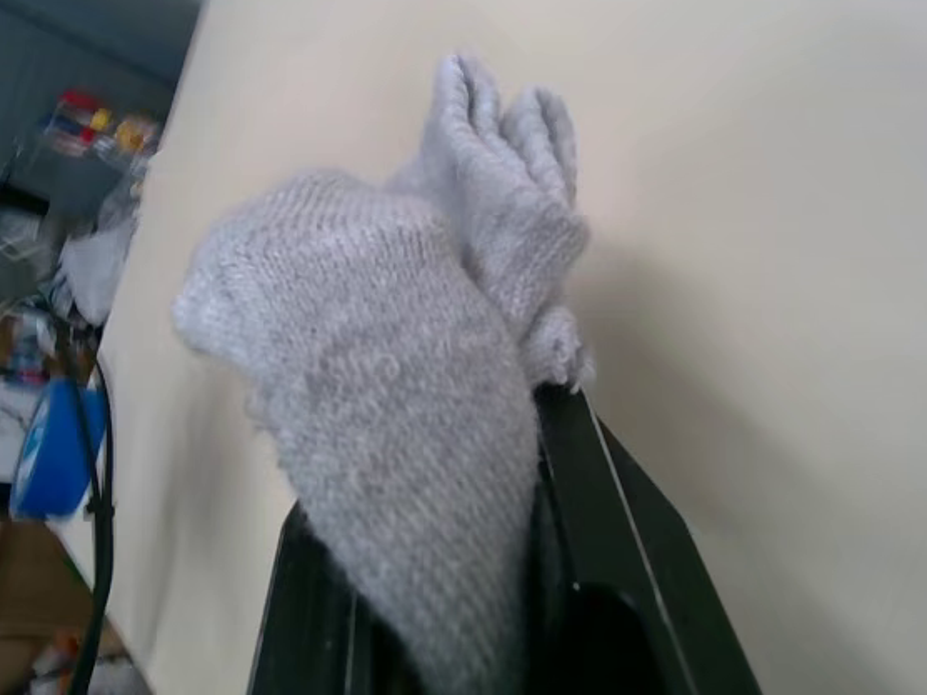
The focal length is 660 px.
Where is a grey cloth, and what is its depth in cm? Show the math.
Location: (332, 290)
Edge pixels: (301, 502), (516, 357)
Apparent size = √((516 - 301)² + (502 - 357)²) = 259 px
Physical size ≈ 2.5 cm
Distance from the camera = focal length × physical size / apparent size = 660 × 2.5 / 259 = 6.4 cm
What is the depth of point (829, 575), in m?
0.089
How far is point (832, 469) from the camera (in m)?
0.091
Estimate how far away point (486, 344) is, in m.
0.065
